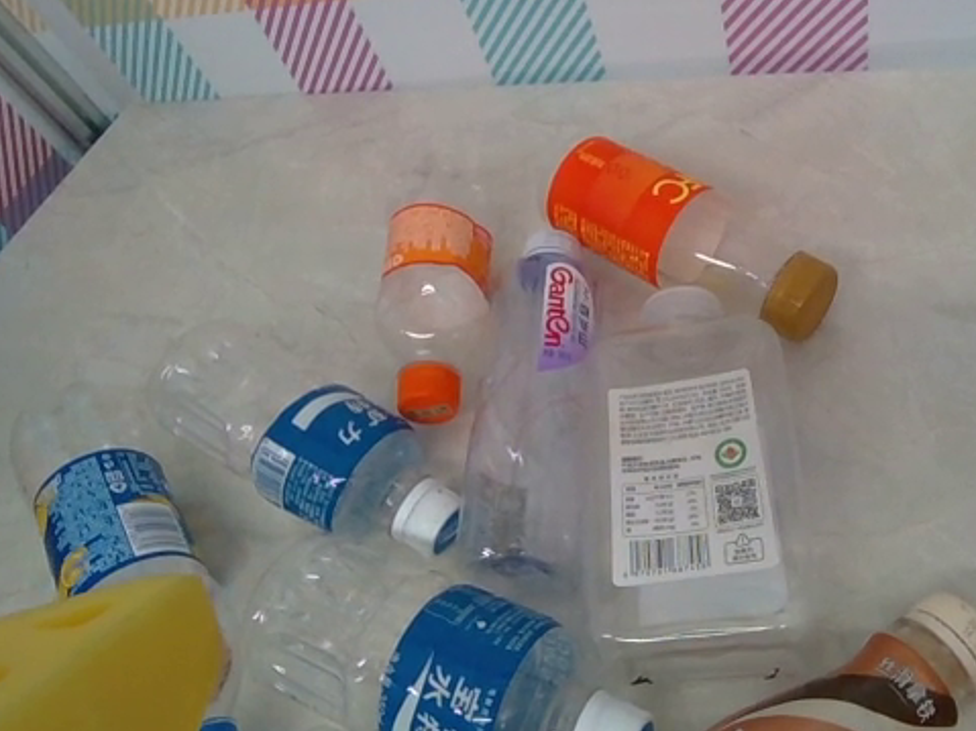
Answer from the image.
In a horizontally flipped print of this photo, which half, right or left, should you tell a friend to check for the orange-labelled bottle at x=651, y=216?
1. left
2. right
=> 1
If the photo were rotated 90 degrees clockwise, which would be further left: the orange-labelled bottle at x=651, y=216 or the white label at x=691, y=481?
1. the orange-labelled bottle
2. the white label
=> 2
